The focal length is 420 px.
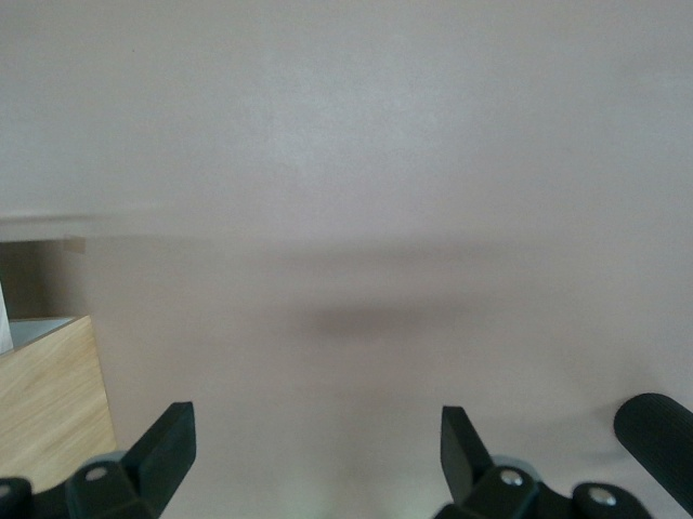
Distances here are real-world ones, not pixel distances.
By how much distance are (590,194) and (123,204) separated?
60.1cm

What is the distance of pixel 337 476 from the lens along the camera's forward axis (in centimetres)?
62.3

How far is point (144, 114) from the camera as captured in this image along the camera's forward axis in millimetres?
521

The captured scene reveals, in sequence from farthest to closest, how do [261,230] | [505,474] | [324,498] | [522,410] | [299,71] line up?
[324,498], [522,410], [261,230], [299,71], [505,474]

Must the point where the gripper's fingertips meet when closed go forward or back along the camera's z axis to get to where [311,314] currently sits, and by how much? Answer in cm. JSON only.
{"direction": "forward", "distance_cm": 40.6}

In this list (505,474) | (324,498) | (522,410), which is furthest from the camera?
(324,498)

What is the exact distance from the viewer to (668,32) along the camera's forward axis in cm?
48.6

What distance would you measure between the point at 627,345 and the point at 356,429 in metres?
0.393

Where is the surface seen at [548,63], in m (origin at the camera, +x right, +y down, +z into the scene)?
(0.238, -0.237, 0.496)

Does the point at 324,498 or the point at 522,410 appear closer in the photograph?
the point at 522,410

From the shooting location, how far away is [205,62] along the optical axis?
19.95 inches

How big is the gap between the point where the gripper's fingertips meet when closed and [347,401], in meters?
0.455

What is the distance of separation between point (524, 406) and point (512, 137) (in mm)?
369

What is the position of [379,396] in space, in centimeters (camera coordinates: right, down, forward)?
(4.3, 19.2, 59.3)

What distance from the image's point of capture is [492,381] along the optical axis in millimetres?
584

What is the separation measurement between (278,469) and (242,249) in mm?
338

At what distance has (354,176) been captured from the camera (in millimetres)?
530

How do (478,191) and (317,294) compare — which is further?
(317,294)

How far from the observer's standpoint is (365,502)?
2.072 ft

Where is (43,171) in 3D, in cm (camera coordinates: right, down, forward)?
(-39.7, -11.7, 53.9)

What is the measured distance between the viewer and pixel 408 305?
564mm

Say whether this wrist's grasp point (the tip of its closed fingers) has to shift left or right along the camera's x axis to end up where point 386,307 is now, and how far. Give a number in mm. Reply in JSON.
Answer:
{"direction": "right", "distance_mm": 60}

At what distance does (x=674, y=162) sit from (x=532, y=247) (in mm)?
198

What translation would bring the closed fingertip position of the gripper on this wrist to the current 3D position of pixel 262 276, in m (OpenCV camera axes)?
(-0.105, -0.040, 0.397)

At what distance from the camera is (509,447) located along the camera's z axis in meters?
0.605

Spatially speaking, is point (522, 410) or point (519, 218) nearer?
point (519, 218)

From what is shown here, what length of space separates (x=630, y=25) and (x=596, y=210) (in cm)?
21.6
